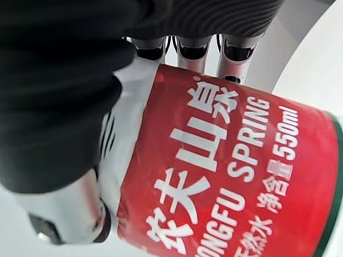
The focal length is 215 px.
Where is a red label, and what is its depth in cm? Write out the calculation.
Location: (224, 173)
Edge pixels: (133, 153), (336, 215)
Size in pixels = sqrt((336 - 133)^2 + (215 - 153)^2) = 212 px
True size: about 7.3 cm
Depth = focal length * true size / size in pixels = 215 * 7.3 / 212 = 7.4 cm
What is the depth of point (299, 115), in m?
0.09
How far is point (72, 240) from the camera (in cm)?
7.7
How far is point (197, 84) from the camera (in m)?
0.09
